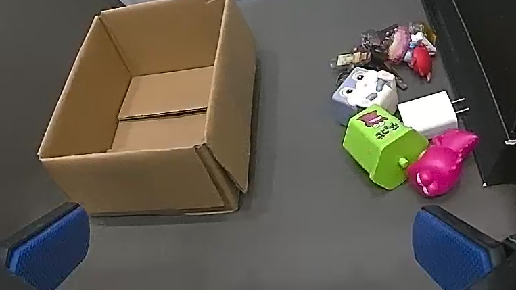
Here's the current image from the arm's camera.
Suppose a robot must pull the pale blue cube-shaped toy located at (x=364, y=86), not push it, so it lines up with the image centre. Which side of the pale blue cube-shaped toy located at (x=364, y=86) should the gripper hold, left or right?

left

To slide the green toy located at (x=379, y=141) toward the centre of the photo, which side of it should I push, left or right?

right

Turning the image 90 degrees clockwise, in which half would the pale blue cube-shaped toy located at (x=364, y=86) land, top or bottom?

bottom

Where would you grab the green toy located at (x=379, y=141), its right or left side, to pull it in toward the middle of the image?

left

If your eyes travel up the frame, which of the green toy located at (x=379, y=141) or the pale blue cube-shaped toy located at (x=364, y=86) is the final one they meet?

the pale blue cube-shaped toy

